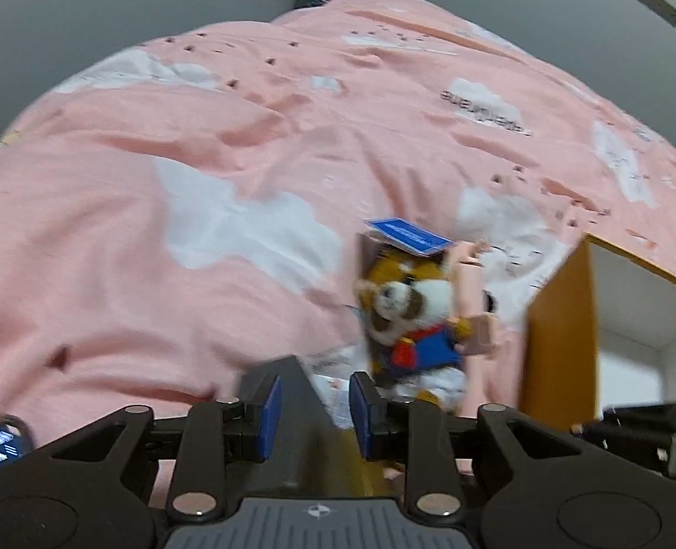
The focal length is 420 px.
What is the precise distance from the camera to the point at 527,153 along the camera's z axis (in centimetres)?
58.7

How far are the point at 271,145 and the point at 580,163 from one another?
1.799 feet

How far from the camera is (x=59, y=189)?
19.3 centimetres

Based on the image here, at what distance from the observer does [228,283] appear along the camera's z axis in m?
0.232

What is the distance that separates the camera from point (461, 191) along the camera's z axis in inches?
17.09

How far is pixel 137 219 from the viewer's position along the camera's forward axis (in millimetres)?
211

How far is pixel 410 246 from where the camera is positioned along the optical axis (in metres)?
0.285

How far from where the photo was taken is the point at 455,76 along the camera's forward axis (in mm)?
656

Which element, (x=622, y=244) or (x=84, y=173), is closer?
(x=84, y=173)

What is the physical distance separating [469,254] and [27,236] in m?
0.309

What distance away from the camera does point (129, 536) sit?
0.047 m

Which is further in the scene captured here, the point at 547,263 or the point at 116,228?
the point at 547,263

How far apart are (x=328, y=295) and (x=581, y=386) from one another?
200mm

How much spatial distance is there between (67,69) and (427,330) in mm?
1343

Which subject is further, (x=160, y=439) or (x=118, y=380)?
(x=118, y=380)

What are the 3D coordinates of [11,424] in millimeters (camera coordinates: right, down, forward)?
(-129, 59, 120)

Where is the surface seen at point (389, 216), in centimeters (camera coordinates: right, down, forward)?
(4.8, -5.4, 38.2)

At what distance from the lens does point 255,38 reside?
0.560 m

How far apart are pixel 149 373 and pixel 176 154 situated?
8.18 inches

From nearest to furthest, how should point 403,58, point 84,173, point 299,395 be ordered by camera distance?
point 299,395
point 84,173
point 403,58

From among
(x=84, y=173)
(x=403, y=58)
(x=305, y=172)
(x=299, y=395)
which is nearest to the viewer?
(x=299, y=395)

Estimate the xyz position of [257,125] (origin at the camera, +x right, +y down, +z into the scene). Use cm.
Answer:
(-8.0, -15.0, 39.7)

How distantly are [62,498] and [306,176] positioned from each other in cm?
31.3
